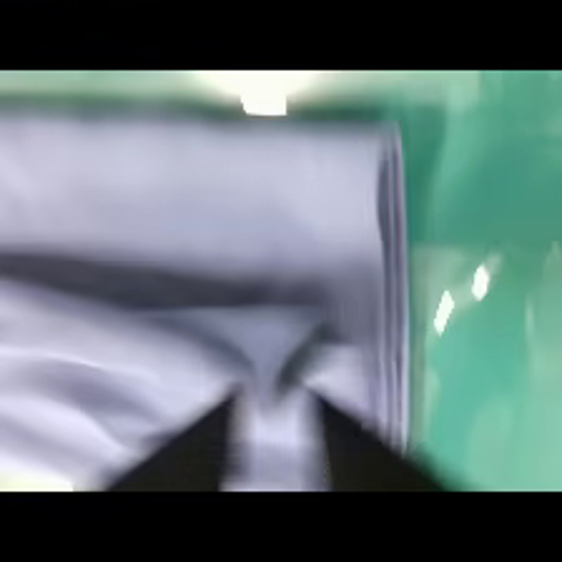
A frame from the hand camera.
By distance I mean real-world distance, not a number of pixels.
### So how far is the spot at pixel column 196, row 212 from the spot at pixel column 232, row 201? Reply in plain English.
The estimated distance from the spot at pixel column 232, row 201 to the spot at pixel column 196, row 212 is 1.6 cm.

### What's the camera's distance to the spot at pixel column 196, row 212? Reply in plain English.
The spot at pixel column 196, row 212 appears at a camera distance of 23.3 cm.

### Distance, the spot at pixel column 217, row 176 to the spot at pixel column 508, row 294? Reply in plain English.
As the crow flies, the spot at pixel column 217, row 176 to the spot at pixel column 508, row 294 is 11.9 cm.

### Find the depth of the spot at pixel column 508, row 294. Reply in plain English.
Seen from the camera, the spot at pixel column 508, row 294 lies at a depth of 21.6 cm.

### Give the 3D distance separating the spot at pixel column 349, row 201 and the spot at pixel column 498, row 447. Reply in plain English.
The estimated distance from the spot at pixel column 498, row 447 to the spot at pixel column 349, row 201 is 13.2 cm.

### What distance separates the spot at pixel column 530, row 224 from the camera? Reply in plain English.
From the viewpoint of this photo, the spot at pixel column 530, row 224 is 20.0 cm away.

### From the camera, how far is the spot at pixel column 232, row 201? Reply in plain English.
From where the picture was taken, the spot at pixel column 232, row 201 is about 22.7 cm away.

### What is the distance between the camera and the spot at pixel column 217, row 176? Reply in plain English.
The distance between the lens and the spot at pixel column 217, row 176 is 22.4 cm.

